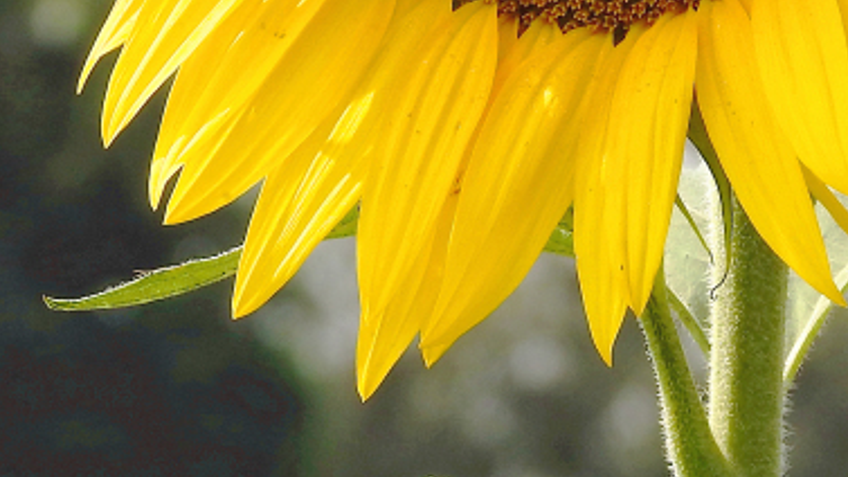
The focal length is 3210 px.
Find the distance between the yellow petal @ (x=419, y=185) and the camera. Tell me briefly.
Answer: Looks like 21.0 inches.
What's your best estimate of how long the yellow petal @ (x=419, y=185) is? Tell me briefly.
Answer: around 2.6 inches
